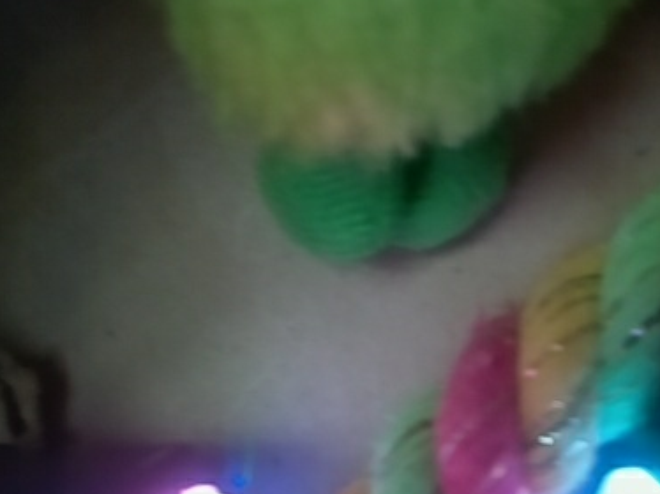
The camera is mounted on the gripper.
How far away does the surface at 32,309 sit from the point where this was shot? [centimeters] Answer: about 7.6 centimeters
please estimate depth for the surface at 334,475
[centimeters] Answer: about 6.6 centimeters
What depth would a depth sensor at the camera report for the surface at 636,16? [centimeters] Answer: about 6.1 centimeters
